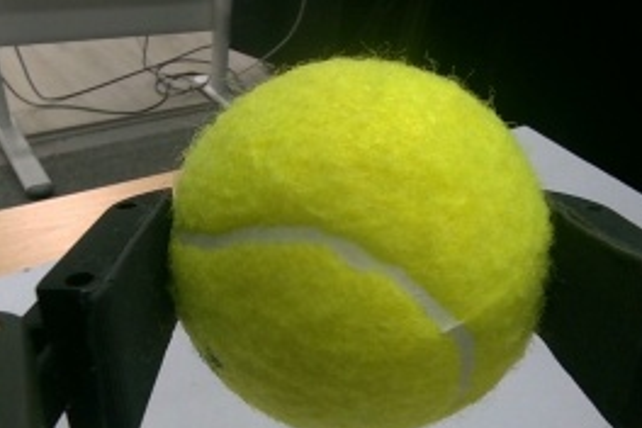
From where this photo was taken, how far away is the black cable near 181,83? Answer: Estimated at 2184 millimeters.
